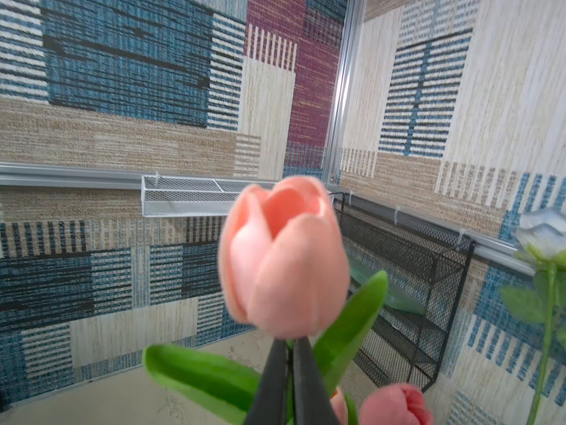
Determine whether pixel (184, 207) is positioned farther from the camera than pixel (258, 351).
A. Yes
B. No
B.
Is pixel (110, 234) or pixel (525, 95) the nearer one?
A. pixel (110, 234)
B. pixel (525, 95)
B.
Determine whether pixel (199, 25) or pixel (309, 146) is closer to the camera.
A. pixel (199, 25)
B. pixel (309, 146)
A.
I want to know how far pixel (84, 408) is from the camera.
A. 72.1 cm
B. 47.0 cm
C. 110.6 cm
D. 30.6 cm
B.
